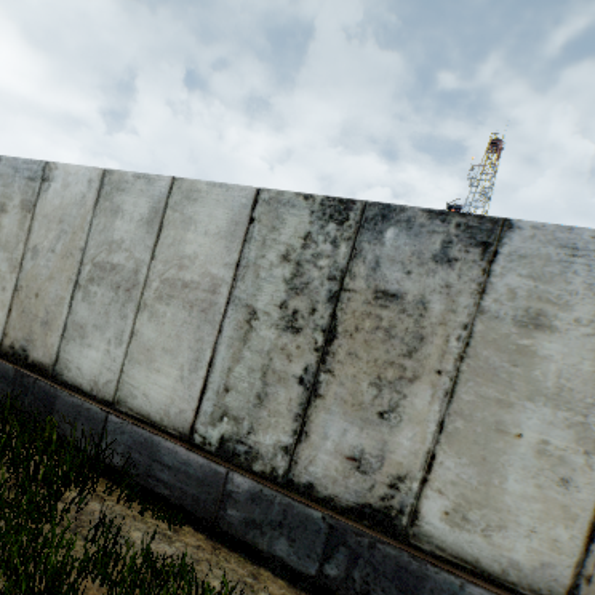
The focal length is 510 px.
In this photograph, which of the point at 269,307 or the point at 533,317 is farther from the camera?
the point at 269,307

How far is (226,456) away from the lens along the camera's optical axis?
210 inches

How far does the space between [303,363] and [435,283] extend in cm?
145

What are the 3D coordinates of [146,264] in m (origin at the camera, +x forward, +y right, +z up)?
(6.20, -1.88, 0.39)

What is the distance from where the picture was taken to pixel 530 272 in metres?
4.56

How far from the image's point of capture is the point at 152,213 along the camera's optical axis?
20.6 ft

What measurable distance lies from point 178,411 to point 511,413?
11.0ft

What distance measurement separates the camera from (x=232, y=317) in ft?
18.3

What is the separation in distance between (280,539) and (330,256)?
9.39 ft

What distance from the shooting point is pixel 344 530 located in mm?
4684

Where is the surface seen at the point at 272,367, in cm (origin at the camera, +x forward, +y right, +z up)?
(530, -28, -74)

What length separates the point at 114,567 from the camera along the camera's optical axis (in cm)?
371

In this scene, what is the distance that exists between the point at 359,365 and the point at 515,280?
1.50 metres

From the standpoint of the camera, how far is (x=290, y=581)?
4.86 m

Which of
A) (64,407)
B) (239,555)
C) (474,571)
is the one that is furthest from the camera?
(64,407)

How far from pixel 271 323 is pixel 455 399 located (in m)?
1.92

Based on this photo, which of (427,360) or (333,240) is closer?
(427,360)

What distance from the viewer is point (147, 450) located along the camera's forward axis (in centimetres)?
568

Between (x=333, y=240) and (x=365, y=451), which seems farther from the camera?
(x=333, y=240)

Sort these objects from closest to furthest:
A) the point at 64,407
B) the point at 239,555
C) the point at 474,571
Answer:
the point at 474,571 → the point at 239,555 → the point at 64,407

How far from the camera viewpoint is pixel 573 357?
432 cm

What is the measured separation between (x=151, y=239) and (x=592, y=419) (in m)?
4.85

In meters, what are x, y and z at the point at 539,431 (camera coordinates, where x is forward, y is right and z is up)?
(4.30, 1.91, -1.09)
